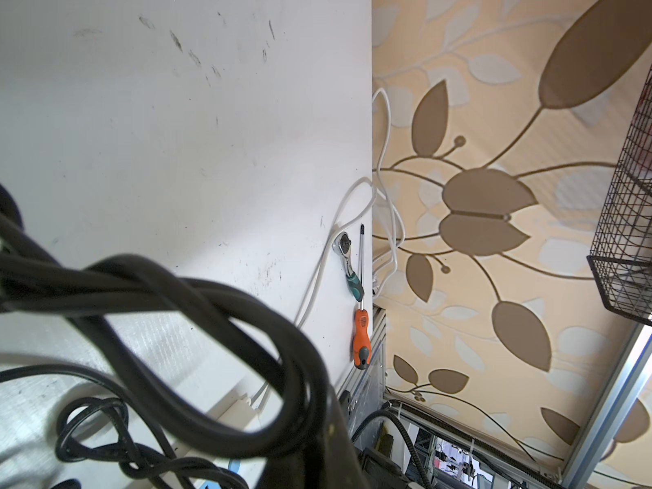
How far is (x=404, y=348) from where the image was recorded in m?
0.705

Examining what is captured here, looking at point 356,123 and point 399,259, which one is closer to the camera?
point 356,123

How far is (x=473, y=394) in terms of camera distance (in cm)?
65.3

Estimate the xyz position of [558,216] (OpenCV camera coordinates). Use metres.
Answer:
(0.351, -0.040, 0.434)

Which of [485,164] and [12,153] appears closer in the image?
[12,153]

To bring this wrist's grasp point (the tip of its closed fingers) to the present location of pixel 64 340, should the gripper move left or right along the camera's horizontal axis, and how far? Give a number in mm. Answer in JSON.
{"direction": "left", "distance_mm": 139}

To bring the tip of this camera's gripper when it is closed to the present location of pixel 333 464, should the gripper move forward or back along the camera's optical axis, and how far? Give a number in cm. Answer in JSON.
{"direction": "back", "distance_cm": 3.3}

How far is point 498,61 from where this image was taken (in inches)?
15.67

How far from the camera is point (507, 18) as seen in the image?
1.234 feet

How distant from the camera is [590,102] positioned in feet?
1.209

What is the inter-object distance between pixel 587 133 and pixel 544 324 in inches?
11.93

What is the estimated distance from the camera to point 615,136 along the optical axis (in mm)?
369

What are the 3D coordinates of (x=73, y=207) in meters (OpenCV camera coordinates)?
(-0.134, -0.018, 0.137)

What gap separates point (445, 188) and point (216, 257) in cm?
42.6

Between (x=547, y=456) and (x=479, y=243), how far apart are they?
488mm

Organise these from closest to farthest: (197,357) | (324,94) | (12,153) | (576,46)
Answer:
(12,153) → (197,357) → (324,94) → (576,46)

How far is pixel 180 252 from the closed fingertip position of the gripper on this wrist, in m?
0.149

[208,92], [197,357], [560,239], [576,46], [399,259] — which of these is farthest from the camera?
[399,259]

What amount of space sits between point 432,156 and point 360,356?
1.180 ft

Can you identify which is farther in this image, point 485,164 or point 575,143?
point 485,164

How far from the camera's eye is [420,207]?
53.8 cm

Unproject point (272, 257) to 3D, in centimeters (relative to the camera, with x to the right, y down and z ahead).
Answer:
(-5.7, 1.3, 28.4)

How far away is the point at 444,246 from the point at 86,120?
54.6 centimetres

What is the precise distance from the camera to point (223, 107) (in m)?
0.207

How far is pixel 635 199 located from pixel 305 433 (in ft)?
1.671

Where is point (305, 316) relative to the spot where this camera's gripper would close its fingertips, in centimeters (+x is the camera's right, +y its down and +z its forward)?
(-2.3, 3.6, 25.4)

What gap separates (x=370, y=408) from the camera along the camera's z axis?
2.228 feet
